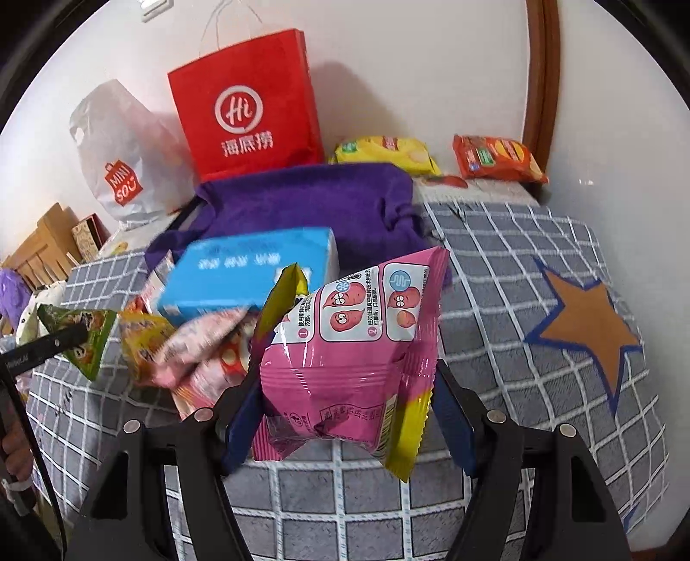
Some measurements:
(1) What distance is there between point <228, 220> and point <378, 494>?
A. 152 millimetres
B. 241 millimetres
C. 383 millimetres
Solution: C. 383 millimetres
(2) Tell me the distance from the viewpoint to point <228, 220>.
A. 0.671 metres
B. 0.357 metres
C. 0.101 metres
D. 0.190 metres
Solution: B. 0.357 metres
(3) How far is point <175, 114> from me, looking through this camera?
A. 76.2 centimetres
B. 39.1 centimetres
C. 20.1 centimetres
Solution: B. 39.1 centimetres
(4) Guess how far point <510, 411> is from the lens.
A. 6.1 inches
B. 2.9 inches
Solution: A. 6.1 inches
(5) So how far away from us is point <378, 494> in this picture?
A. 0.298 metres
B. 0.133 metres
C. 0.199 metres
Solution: B. 0.133 metres
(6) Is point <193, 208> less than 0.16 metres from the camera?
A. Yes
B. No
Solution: B. No
